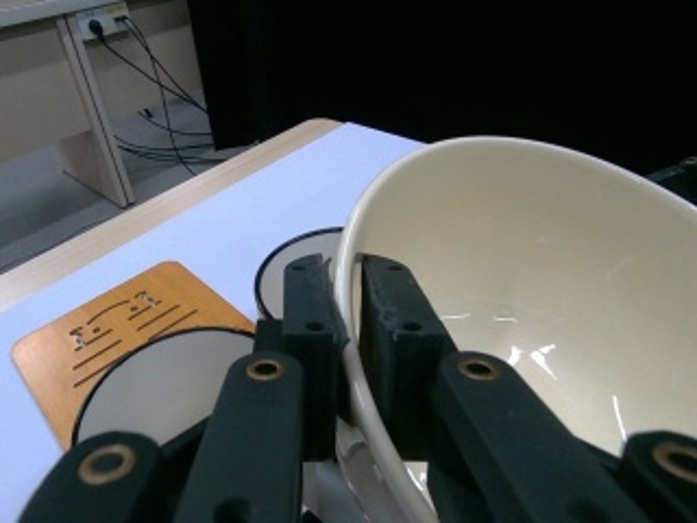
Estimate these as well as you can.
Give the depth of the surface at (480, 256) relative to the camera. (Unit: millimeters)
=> 150 mm
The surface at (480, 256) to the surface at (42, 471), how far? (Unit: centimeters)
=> 26.6 cm
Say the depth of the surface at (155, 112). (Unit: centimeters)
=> 238.2 cm
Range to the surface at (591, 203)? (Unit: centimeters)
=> 13.6 cm
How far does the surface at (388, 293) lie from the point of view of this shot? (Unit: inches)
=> 3.4 in
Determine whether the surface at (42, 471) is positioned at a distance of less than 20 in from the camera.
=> yep
